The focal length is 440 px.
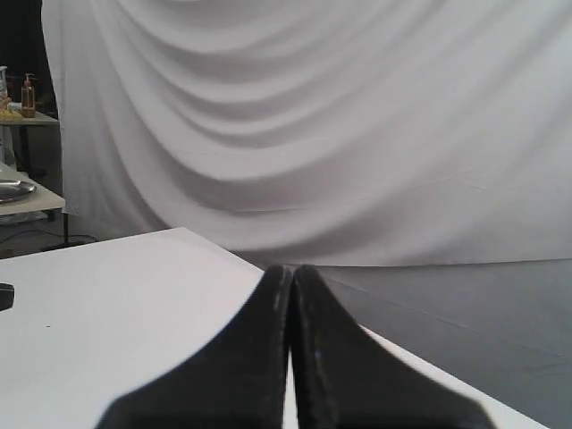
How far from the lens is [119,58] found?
4.544 ft

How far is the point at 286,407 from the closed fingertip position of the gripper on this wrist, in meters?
0.549

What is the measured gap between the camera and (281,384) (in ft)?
0.208

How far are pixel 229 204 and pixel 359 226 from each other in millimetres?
400

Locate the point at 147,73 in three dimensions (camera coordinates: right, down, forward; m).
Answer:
(-0.418, -0.374, 1.348)

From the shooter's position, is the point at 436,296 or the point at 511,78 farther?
the point at 436,296

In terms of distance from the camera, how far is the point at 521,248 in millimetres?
1079

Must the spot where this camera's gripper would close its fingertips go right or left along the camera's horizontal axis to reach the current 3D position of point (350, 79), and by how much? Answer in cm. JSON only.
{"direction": "right", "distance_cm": 16.7}

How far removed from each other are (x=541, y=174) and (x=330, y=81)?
54.6cm

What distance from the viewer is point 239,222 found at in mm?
1358

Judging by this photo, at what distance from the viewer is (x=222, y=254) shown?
43.34 inches

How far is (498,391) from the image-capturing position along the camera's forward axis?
1162 mm

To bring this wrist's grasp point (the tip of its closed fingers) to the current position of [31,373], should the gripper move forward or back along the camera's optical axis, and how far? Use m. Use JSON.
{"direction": "forward", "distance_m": 0.504}

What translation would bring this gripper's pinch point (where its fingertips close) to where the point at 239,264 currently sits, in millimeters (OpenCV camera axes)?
(-112, 130, 931)

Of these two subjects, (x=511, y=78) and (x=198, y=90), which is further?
(x=198, y=90)

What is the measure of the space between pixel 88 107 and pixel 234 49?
0.646 metres

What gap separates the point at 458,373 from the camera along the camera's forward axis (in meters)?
1.228

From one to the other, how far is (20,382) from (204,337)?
27.0 cm

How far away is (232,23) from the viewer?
45.60 inches

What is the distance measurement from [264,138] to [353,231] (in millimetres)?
369

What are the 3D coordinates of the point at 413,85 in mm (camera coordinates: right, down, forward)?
(324, -281, 1118)

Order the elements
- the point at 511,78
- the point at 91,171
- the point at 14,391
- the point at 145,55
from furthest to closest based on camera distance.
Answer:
the point at 91,171
the point at 145,55
the point at 511,78
the point at 14,391

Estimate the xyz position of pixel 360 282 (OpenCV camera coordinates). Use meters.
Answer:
(0.236, 0.271, 1.382)

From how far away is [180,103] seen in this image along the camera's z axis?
131.1 cm

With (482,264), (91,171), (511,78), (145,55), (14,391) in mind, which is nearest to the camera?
(14,391)

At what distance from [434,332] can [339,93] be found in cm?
72.1

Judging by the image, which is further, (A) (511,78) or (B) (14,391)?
(A) (511,78)
